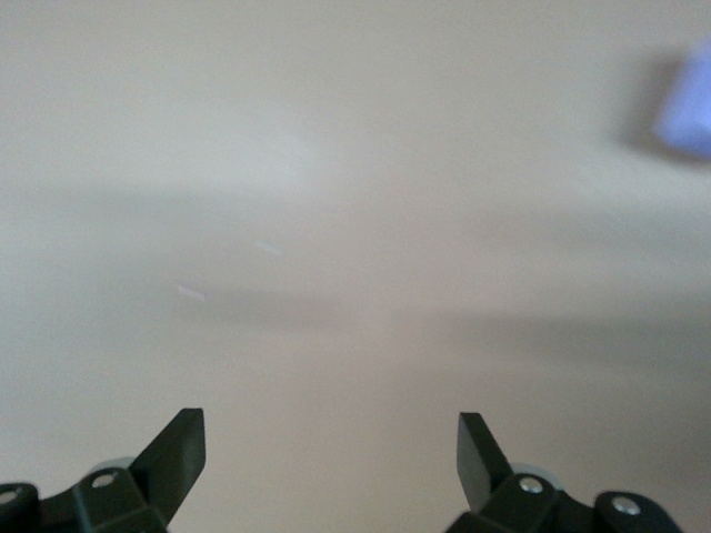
Operator: Along the approach axis only, how far from the fingertips to the purple block in cm? Return JSON.
Robot: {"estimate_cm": 16}
Operator: The purple block sideways from the fingers: how far in cm? Return JSON. Positive means right.
Robot: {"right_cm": 24}
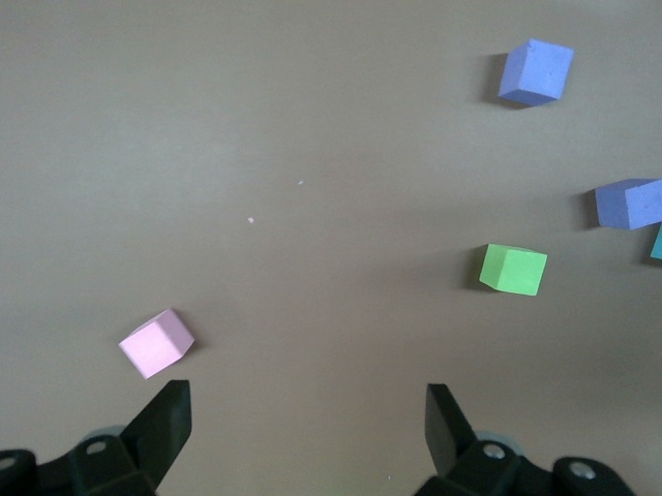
Operator: Along the approach axis only, how far from the fingertips to the pink block in cm? Return JSON.
Robot: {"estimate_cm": 37}
Operator: The pink block sideways from the fingers: how far in cm? Return JSON. Use signs: + is right.
Robot: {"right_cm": -22}
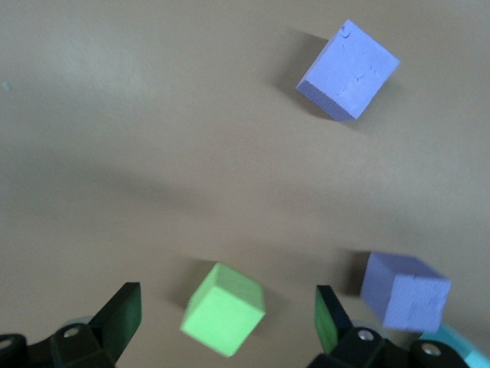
Operator: Along the approach axis only, how far from the fingertips to the green block seen at column 225, row 310 in cm? Return JSON.
Robot: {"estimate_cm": 12}
Operator: The purple block seen at column 353, row 67 sideways from the fingers: how far in cm? Return JSON. Count right as positive.
Robot: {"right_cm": 10}
